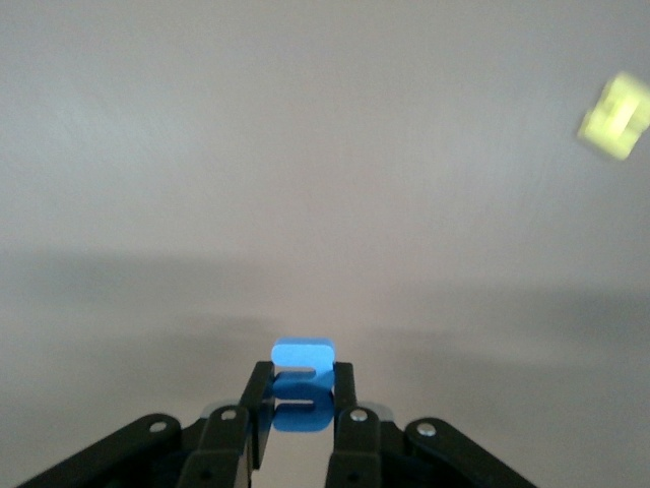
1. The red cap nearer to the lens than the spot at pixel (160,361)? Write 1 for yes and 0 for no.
I don't see a red cap.
